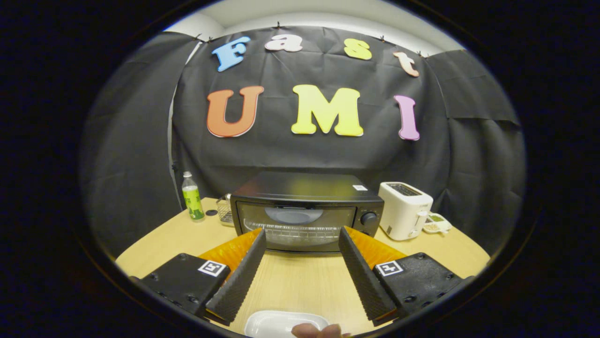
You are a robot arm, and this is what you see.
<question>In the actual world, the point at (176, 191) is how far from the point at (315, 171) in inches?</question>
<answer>32.6 inches</answer>
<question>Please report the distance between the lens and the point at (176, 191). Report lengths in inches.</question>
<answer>26.6 inches</answer>
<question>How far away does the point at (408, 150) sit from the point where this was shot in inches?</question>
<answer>28.0 inches</answer>
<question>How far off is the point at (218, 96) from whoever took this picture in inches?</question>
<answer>24.9 inches</answer>
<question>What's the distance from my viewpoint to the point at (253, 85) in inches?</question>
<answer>25.8 inches</answer>
